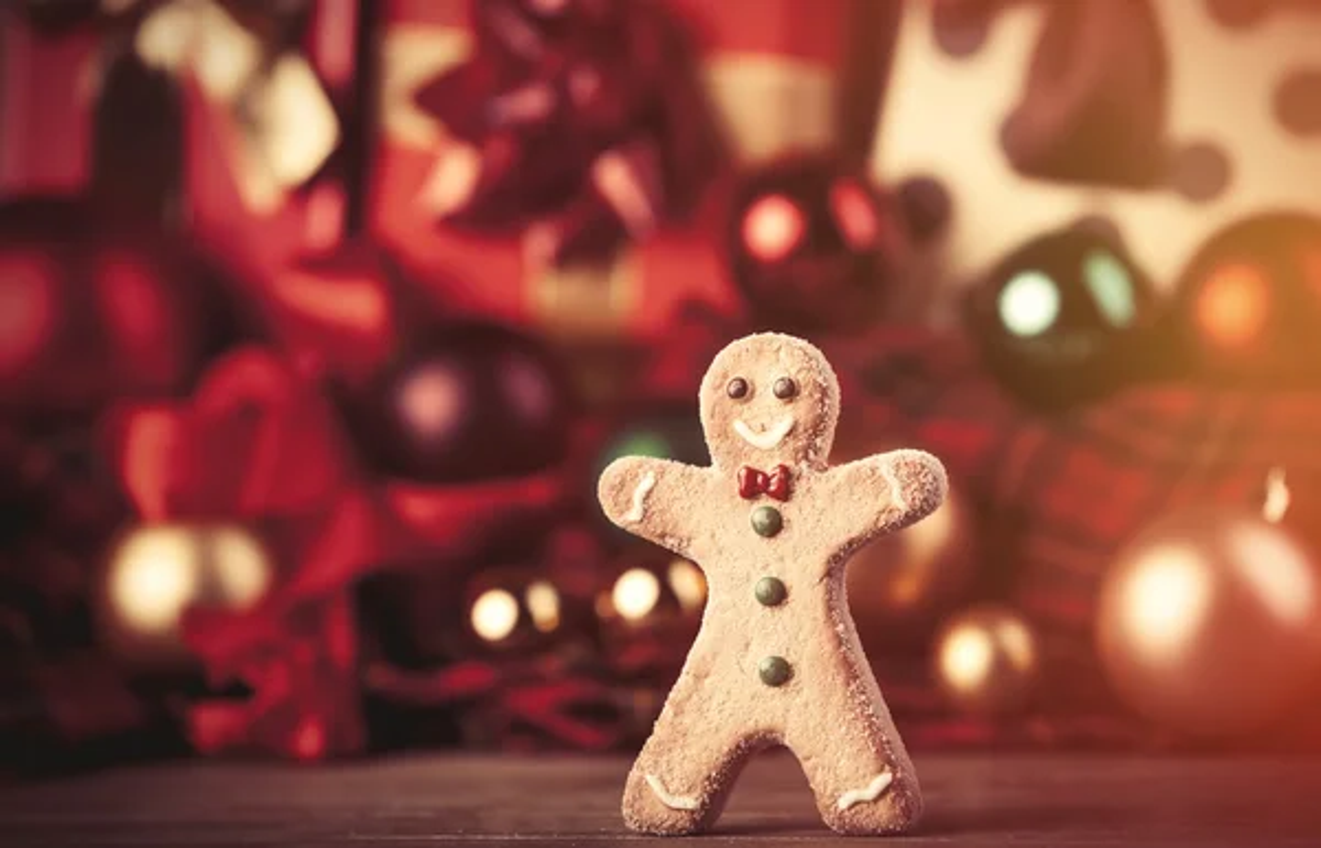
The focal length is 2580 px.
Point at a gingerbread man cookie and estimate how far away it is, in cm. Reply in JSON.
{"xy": [771, 598], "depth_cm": 51.1}
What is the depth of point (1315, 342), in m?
0.714
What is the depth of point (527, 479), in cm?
73.8
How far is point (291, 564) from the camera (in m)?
0.700
